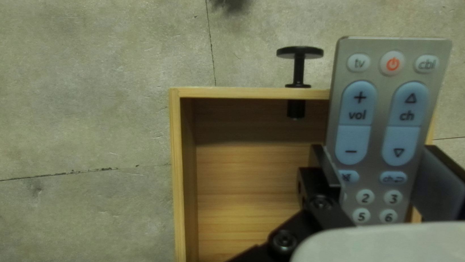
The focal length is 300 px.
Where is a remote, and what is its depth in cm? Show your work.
Position in the image: (388, 72)
Endpoints: (328, 122), (426, 135)
Apparent span = sqrt((426 - 328)^2 + (135 - 122)^2) = 99 px
Real span: about 4.7 cm
Depth = focal length * real span / apparent span = 300 * 4.7 / 99 = 14.2 cm
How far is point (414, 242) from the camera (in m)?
0.076
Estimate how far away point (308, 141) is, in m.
0.241
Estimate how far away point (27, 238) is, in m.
0.346
